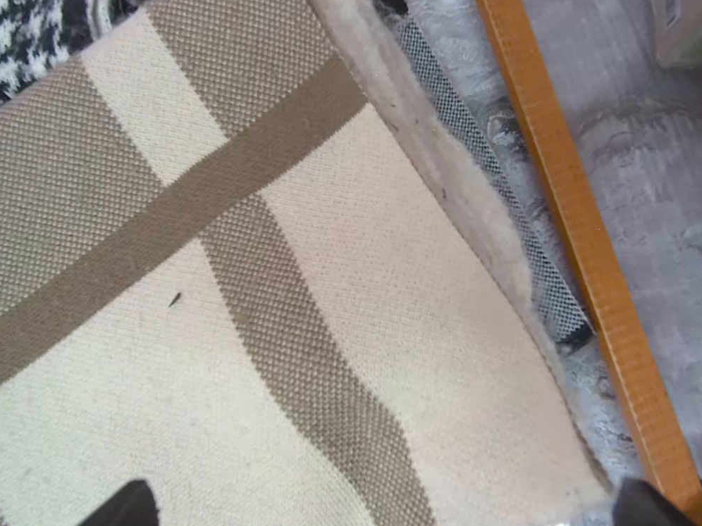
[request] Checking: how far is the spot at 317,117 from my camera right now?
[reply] 0.185 meters
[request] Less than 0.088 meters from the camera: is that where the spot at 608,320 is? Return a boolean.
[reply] False
